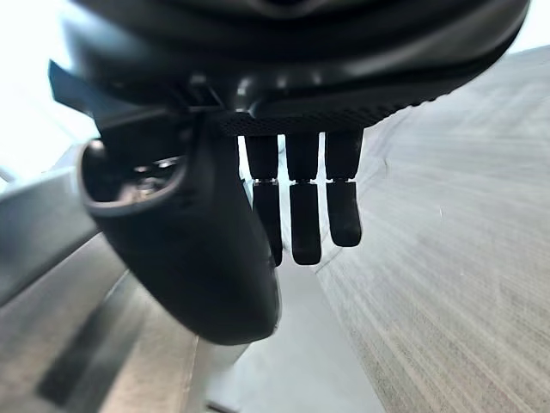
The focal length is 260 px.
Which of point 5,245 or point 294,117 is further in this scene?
point 5,245

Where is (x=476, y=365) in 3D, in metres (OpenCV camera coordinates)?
(0.113, 0.088, 0.149)

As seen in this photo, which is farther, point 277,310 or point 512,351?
point 512,351

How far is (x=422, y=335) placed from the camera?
18.0 cm

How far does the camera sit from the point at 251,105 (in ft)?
0.147

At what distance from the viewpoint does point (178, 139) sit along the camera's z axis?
0.045 m

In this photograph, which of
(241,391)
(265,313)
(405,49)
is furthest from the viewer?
(241,391)

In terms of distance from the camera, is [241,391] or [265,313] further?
[241,391]

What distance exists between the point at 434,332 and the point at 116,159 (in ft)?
0.681

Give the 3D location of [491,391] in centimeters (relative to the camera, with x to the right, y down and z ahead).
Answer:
(11.2, 9.5, 13.6)

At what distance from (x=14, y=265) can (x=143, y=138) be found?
0.236 feet

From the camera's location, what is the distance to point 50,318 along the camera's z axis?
0.081 metres

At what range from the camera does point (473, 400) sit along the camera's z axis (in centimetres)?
13.8

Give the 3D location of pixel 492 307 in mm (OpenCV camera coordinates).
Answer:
(138, 62, 169)

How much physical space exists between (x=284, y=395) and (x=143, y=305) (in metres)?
0.128

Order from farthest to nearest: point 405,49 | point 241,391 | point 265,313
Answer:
point 241,391 > point 265,313 > point 405,49

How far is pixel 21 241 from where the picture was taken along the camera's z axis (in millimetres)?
84

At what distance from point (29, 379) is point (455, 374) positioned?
0.197 meters

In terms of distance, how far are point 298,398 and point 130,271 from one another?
18.0cm

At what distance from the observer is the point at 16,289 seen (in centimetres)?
7.5

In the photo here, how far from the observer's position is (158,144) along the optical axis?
0.147ft

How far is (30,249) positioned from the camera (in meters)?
0.085

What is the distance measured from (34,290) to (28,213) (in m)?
0.077
